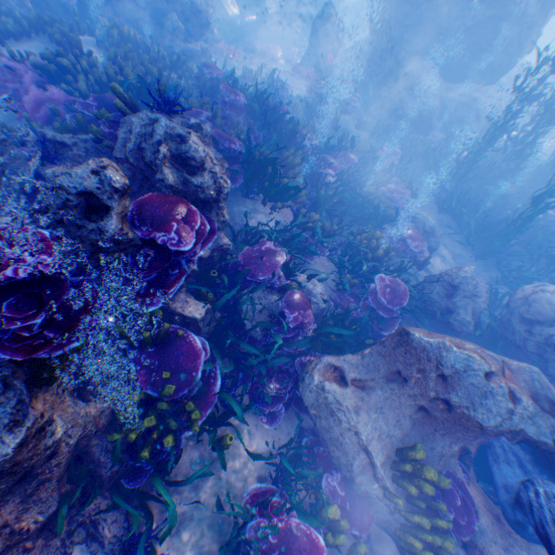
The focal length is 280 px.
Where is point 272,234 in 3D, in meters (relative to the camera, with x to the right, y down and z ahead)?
(-0.12, -1.10, 7.10)

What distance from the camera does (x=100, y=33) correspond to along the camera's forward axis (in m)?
8.81

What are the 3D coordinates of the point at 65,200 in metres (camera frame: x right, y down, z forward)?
(-2.08, -0.75, 2.73)

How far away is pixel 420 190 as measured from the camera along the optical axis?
12938 millimetres

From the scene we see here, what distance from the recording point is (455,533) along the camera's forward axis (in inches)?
179

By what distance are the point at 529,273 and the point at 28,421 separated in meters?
13.5

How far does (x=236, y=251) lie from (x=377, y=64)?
1673cm

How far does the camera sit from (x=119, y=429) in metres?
3.54

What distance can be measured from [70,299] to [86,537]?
2860 millimetres

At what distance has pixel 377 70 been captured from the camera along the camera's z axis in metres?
16.3

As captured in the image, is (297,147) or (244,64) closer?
(297,147)

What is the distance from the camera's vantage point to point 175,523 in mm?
3447

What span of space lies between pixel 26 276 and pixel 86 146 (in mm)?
4141

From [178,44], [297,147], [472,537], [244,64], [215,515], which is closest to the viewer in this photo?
[215,515]

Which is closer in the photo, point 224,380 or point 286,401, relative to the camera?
point 224,380

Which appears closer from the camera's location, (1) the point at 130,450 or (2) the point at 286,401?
(1) the point at 130,450

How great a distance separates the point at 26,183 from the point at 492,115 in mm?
19950

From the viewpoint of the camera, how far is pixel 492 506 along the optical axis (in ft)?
16.8

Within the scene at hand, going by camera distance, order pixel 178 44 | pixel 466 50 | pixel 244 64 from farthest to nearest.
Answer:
pixel 244 64, pixel 466 50, pixel 178 44

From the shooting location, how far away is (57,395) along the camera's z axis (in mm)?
2805

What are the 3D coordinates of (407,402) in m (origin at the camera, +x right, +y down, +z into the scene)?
(2.27, 2.20, 4.86)

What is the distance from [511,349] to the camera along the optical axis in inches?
311

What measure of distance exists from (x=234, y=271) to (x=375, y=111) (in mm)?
15512
